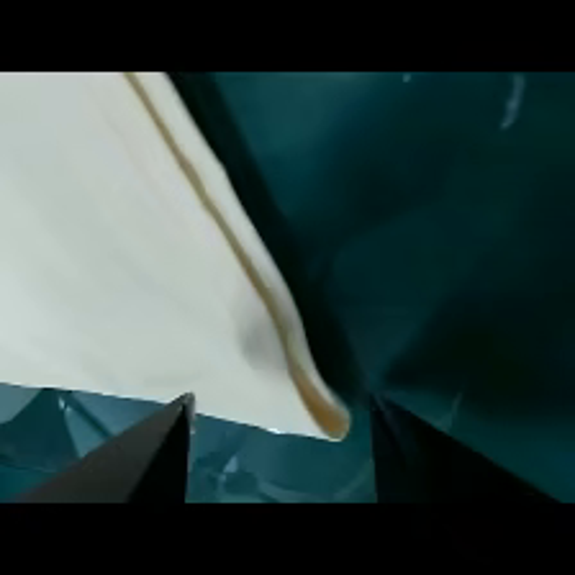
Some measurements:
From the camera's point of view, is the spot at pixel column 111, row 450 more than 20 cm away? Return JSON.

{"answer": false}

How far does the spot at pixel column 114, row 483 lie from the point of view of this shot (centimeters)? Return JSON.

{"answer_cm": 11.2}

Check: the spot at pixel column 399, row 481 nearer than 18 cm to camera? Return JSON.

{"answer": true}

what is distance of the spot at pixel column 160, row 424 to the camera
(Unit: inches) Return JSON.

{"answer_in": 5.6}

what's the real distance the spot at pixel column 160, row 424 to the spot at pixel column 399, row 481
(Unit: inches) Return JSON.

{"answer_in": 2.3}

